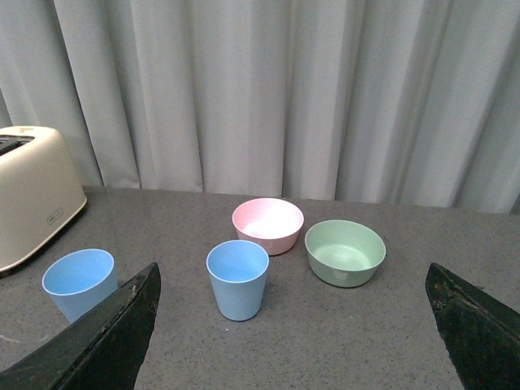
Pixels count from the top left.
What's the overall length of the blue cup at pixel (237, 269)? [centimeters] About 10.1 cm, I think.
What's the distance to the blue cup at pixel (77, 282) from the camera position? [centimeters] Close to 40.7 cm.
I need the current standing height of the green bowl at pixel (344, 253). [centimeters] It stands 4.8 cm high.
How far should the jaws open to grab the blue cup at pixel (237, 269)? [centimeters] About 6.4 cm.
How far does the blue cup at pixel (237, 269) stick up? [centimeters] It's 8.2 cm tall.
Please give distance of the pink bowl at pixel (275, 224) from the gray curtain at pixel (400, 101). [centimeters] About 31.4 cm apart.
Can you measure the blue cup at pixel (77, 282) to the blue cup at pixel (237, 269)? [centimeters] The distance is about 20.4 cm.
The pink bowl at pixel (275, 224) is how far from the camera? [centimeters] Looks like 59.3 cm.
